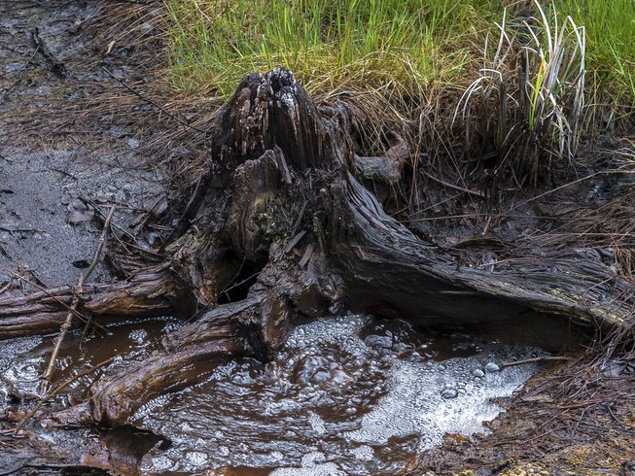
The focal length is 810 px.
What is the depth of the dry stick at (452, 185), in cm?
441.8
